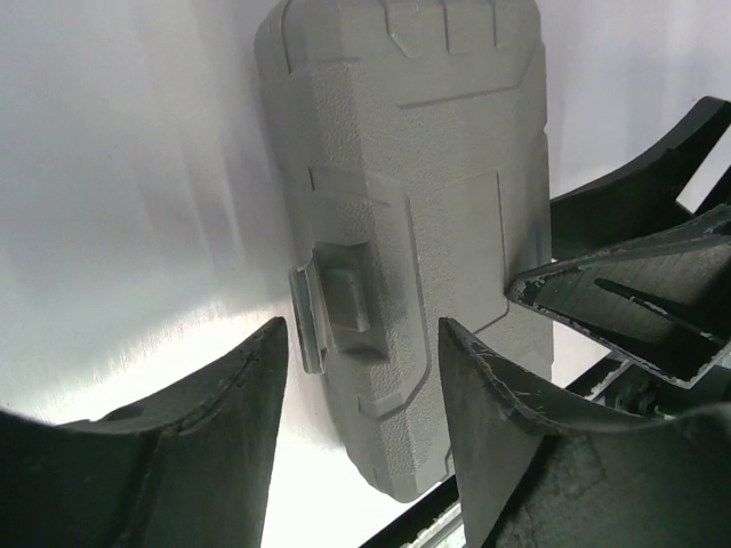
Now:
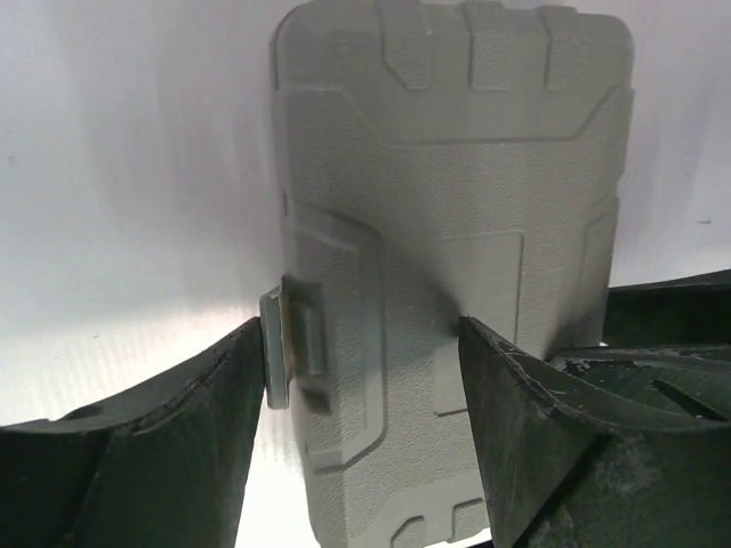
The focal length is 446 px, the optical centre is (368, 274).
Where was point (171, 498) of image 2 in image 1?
on the gripper
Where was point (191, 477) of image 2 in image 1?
on the gripper
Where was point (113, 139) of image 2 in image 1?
out of view
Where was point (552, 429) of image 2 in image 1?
on the gripper
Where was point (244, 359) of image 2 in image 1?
on the gripper
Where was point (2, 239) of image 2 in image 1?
out of view
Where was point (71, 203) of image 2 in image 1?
out of view
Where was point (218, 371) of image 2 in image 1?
on the gripper
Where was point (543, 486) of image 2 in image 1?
on the gripper
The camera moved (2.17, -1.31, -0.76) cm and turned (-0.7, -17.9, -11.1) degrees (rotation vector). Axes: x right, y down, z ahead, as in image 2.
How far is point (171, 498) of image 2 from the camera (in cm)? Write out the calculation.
In image 1: it moves with the camera, so can't triangulate
Depth by eye ≈ 7.6 cm
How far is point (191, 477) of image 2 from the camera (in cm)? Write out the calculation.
In image 1: it moves with the camera, so can't triangulate
Depth by eye ≈ 8.5 cm
